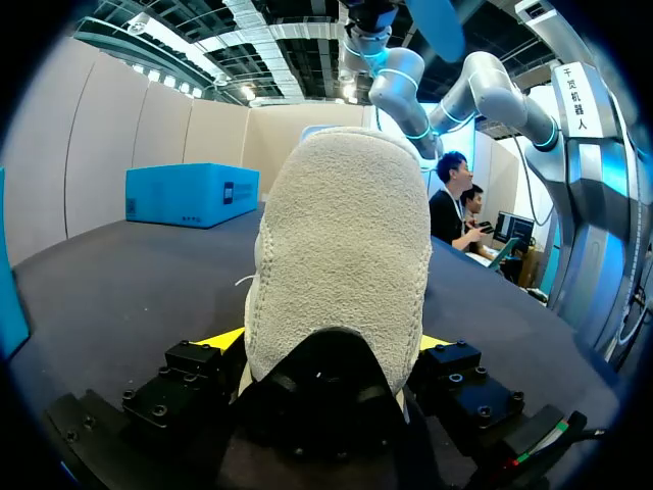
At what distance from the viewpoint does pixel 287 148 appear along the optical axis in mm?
2364

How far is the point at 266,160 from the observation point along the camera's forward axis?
2.462 meters

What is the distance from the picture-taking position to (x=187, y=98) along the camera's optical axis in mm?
1585

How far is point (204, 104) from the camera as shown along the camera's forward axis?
73.06 inches

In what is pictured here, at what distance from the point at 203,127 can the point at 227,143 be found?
40.0cm

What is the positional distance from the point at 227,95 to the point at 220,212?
586.7 centimetres

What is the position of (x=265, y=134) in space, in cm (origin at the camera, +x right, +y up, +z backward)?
(-74.0, 146.4, -237.9)

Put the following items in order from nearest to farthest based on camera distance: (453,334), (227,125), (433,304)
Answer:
1. (453,334)
2. (433,304)
3. (227,125)

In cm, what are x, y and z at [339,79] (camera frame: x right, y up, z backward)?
(34.2, 393.0, -381.2)

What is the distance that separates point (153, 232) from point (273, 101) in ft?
19.509

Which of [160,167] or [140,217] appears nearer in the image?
[160,167]

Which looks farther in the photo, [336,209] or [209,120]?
[209,120]

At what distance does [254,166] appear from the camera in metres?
2.520

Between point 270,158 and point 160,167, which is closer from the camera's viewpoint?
point 160,167

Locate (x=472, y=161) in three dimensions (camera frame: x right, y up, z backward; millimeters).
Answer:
(1199, 713, -1334)

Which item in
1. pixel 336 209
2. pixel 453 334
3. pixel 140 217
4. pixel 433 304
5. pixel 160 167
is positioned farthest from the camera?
pixel 140 217

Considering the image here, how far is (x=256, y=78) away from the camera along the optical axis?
3868 millimetres

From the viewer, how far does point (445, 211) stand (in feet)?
3.894

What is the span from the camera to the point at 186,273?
0.215 m

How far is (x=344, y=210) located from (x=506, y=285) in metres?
0.416

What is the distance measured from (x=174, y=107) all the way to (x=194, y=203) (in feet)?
7.235

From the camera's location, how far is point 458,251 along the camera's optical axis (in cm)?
51.2

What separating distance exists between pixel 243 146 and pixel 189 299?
288.4cm
